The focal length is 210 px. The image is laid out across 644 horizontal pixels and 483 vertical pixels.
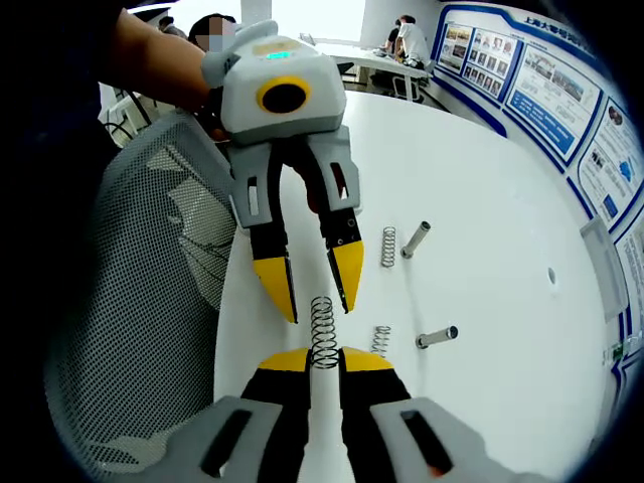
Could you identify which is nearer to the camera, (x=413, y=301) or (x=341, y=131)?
(x=341, y=131)

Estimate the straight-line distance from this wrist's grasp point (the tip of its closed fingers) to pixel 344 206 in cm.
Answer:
8.9

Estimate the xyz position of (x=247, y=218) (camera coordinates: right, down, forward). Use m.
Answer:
(-0.050, -0.019, 0.128)

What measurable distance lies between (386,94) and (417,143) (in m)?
2.134

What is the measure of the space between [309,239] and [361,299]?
3.65 inches

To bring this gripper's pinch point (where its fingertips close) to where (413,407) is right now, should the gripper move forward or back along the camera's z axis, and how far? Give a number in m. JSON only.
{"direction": "back", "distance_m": 0.076}

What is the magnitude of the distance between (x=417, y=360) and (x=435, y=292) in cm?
8.5

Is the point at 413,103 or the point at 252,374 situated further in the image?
the point at 413,103

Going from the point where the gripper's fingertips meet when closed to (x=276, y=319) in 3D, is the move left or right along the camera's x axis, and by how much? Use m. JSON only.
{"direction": "left", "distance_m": 0.054}

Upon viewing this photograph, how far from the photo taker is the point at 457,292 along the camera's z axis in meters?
0.227

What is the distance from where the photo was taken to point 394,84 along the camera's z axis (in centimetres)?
163.4

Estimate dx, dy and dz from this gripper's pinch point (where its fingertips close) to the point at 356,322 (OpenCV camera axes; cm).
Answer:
(2.7, 1.3, 8.0)

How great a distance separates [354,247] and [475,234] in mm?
266

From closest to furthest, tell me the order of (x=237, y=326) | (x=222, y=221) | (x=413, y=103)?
(x=237, y=326) → (x=222, y=221) → (x=413, y=103)

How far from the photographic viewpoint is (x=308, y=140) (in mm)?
131

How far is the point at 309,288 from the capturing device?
22.2 centimetres

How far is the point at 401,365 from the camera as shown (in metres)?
0.182

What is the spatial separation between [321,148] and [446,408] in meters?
0.276

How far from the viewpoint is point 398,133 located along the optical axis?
42.5cm

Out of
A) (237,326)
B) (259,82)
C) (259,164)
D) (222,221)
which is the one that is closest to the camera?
(259,82)

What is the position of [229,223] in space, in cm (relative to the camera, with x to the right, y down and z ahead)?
(-13.6, -3.5, 27.9)

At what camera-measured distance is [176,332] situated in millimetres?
167

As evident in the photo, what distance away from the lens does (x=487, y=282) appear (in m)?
0.237

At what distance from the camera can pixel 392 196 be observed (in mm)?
303

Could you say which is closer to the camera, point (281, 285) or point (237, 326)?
point (281, 285)

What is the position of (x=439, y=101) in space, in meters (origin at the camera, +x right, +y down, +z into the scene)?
(2.019, -2.633, 2.719)

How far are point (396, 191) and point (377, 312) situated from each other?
0.192m
